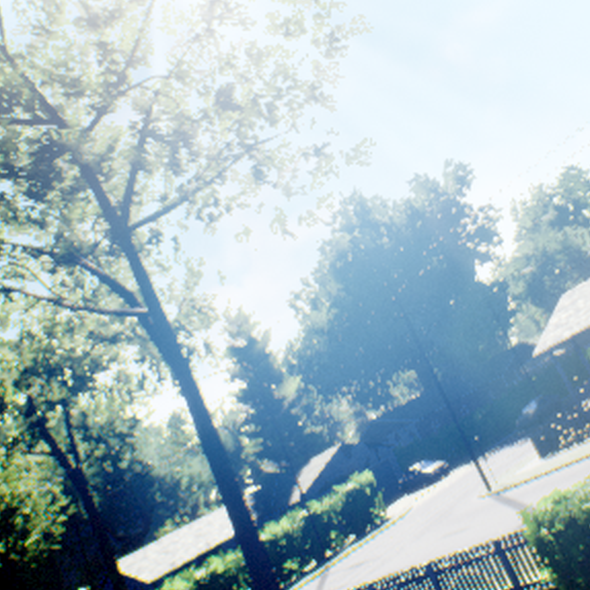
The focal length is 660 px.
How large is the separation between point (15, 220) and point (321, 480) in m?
41.4

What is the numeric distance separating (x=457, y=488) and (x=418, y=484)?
12.7 metres

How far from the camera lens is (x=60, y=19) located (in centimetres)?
1808

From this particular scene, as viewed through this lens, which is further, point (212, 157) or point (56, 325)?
point (56, 325)

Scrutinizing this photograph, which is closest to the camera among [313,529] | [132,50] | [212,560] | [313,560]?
[132,50]

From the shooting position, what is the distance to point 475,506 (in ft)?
102

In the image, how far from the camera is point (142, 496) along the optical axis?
81.6 metres

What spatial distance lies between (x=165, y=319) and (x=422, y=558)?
45.2ft

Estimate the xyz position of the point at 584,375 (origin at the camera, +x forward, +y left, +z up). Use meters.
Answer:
(64.12, -28.74, -7.81)

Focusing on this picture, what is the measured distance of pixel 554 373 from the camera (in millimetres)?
62566

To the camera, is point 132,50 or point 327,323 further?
point 327,323

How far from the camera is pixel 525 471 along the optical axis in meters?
32.1

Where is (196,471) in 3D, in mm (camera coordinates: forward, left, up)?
(83198, 10020, -18609)

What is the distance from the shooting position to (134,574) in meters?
54.1

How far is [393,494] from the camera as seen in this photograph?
5996cm

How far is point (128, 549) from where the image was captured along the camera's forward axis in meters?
92.3

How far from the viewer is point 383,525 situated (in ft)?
141

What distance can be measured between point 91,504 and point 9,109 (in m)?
38.1

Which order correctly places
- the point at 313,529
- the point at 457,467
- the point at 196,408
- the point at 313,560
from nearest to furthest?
the point at 196,408 < the point at 313,529 < the point at 313,560 < the point at 457,467

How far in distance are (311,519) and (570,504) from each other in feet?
94.6

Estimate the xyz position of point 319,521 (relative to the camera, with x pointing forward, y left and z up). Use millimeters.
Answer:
(44254, -2014, -13123)

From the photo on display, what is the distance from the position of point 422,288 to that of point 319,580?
145ft

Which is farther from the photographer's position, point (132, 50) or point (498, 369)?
point (498, 369)
